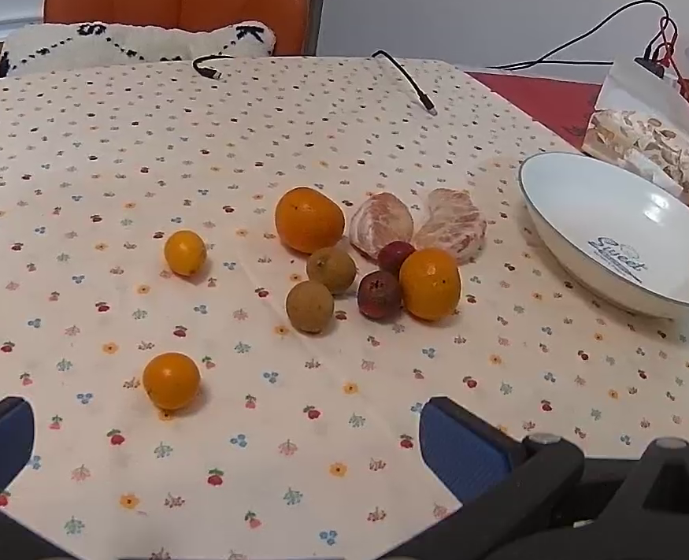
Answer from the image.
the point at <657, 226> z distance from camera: 473 mm
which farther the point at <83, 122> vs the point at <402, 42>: The point at <402, 42>
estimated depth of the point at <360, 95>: 616 mm
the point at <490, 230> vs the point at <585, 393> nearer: The point at <585, 393>
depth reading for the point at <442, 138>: 560 mm
